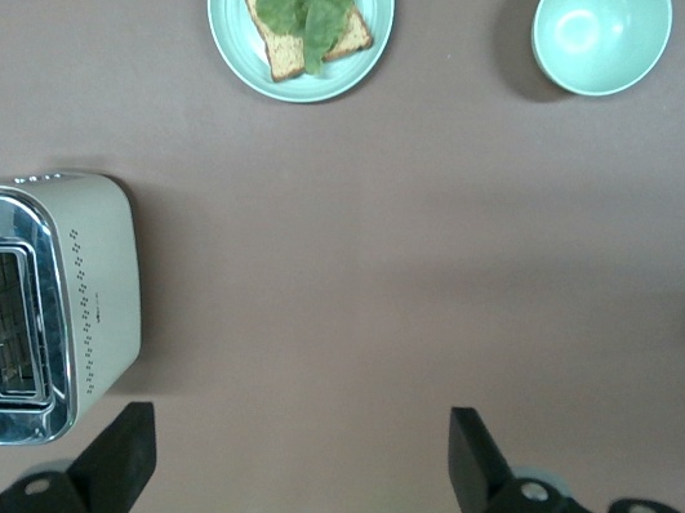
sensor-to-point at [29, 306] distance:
0.445 m
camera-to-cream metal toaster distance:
0.445 m
